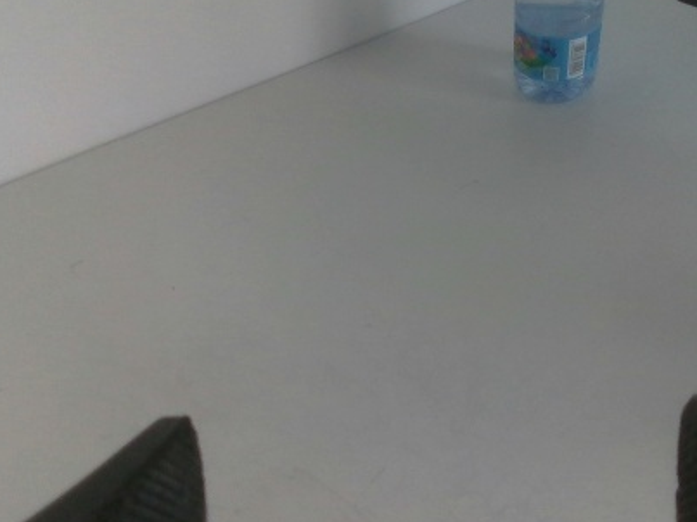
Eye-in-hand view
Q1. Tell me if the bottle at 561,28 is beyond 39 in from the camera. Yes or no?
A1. no

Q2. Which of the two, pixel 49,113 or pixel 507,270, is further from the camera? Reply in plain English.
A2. Between pixel 49,113 and pixel 507,270, the object deeper in the scene is pixel 49,113.

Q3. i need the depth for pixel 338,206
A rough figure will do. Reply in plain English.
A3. Measured from the camera, pixel 338,206 is 22 in away.

